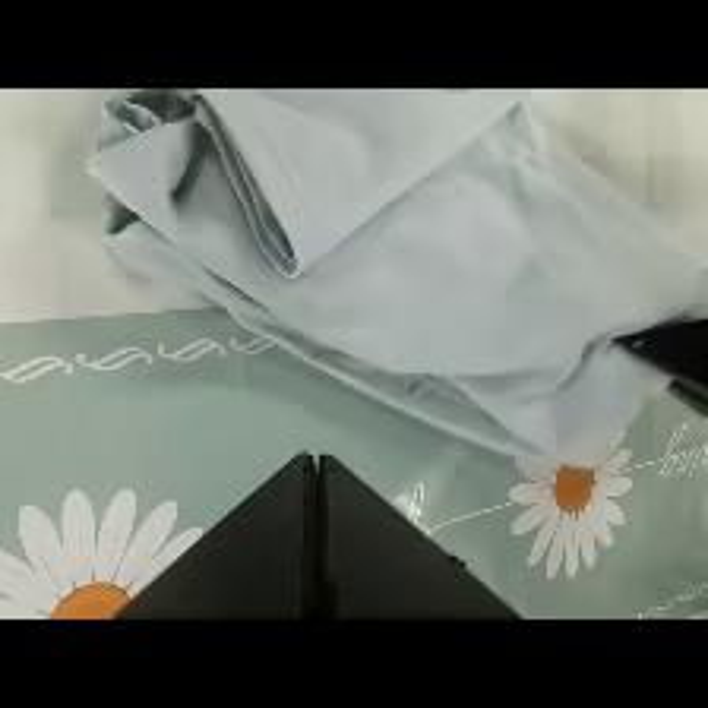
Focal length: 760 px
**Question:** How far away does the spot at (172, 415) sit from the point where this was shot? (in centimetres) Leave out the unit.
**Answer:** 33.1

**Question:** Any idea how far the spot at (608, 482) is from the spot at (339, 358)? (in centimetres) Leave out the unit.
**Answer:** 23.1

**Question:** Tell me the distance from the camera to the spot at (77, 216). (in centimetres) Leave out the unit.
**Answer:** 30.3

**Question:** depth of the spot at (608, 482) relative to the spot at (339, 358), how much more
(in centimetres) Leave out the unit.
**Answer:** 12.6

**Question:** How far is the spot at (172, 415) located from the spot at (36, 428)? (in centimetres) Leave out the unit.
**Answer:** 5.6

